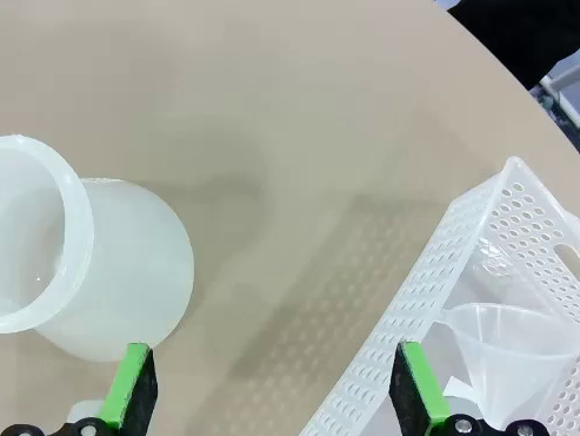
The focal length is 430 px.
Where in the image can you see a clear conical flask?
(51,253)

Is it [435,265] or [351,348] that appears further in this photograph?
[351,348]

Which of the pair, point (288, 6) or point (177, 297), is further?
point (288, 6)

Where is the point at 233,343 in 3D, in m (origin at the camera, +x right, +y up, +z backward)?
(-0.034, -0.077, -0.253)

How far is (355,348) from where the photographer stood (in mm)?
270

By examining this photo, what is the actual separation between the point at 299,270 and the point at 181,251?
2.96 inches

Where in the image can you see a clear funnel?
[508,349]

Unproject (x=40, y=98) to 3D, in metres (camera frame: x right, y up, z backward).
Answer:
(-0.167, 0.083, -0.248)

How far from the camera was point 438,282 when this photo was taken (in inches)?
8.96

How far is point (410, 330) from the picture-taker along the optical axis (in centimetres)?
21.5

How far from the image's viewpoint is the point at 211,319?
0.252 m

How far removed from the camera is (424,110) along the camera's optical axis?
315 millimetres

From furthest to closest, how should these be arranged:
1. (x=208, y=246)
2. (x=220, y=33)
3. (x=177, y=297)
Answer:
(x=220, y=33)
(x=208, y=246)
(x=177, y=297)

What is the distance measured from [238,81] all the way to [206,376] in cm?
19.4

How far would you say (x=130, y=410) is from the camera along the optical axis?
101mm

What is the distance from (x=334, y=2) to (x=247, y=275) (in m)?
0.223

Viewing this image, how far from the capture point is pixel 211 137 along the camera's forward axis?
27.1 centimetres

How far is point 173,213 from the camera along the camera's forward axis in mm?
254

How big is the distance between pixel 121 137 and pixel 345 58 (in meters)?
0.171
